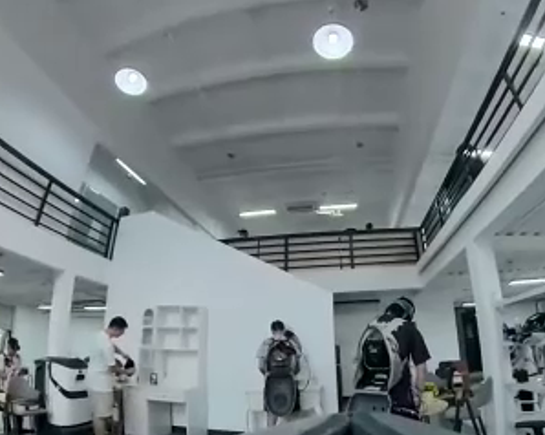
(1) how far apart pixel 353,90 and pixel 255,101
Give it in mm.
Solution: 1930 mm
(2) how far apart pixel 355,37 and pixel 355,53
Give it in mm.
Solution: 317 mm
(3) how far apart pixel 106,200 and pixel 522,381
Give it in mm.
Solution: 7511 mm
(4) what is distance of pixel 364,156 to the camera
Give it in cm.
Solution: 663.5 cm from the camera.
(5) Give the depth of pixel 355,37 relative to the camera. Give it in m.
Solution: Looks like 4.339 m.
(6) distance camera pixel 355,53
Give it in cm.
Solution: 460.2 cm from the camera.
